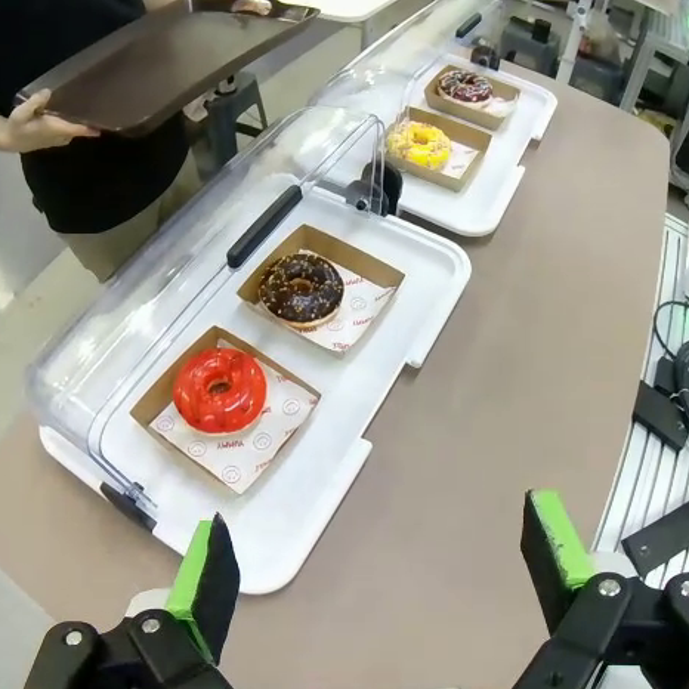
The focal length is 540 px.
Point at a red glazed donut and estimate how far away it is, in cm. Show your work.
Pixel: (219, 389)
Endpoints: (173, 390), (265, 390)
Size in the image = 265 − 173 = 92 px
Real size ≈ 8.9 cm
Distance from the camera = focal length × real size / size in the image = 540 × 8.9 / 92 = 52.2 cm
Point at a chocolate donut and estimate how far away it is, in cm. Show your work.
Pixel: (302, 286)
Endpoints: (270, 267), (336, 311)
Size in the image = √((336 − 270)² + (311 − 267)²) = 79 px
Real size ≈ 9.1 cm
Distance from the camera = focal length × real size / size in the image = 540 × 9.1 / 79 = 62.2 cm
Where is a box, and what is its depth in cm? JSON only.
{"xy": [504, 92], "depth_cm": 83.6}
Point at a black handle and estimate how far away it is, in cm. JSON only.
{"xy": [256, 234], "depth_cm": 39.6}
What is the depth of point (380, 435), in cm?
53.0
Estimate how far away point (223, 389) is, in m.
0.520
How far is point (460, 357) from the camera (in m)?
0.577
